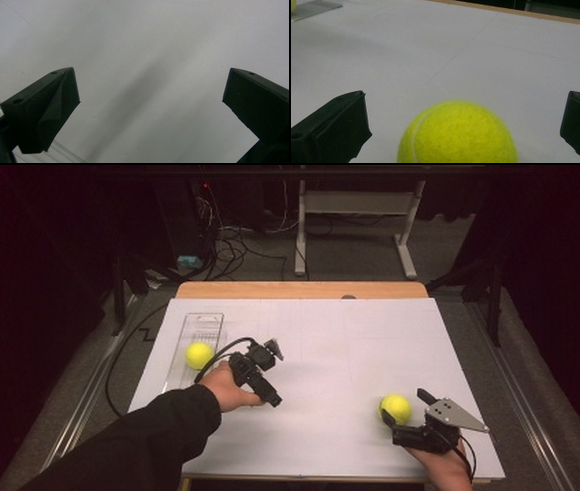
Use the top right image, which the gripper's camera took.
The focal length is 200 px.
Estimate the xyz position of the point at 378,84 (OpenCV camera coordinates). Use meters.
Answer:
(-0.064, 0.004, 0.225)

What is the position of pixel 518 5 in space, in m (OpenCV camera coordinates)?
(0.620, -0.571, 1.467)

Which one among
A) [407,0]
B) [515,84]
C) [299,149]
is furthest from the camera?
[407,0]

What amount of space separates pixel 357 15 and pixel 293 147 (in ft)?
1.329

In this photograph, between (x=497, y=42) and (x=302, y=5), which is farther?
(x=302, y=5)

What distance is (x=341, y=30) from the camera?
0.355m

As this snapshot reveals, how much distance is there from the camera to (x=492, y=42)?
30.4 centimetres

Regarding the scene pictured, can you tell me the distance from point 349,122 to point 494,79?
0.598ft

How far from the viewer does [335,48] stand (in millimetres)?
300

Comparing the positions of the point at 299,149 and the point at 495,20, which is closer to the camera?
the point at 299,149

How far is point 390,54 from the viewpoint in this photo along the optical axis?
0.279 metres

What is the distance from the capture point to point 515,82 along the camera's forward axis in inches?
8.72

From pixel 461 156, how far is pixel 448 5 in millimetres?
428

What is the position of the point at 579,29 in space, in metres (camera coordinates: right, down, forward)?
(0.254, -0.092, 0.337)

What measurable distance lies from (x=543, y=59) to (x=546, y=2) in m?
1.376

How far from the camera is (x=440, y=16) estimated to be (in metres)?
0.400

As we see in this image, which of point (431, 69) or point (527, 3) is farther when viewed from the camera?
point (527, 3)

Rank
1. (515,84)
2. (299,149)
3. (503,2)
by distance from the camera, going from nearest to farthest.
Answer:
(299,149)
(515,84)
(503,2)

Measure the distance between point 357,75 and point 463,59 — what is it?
0.133 meters

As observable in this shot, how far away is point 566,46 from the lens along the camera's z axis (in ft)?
0.945

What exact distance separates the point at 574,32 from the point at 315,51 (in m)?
0.413

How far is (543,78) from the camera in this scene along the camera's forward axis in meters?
0.225

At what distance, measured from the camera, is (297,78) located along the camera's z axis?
0.240m
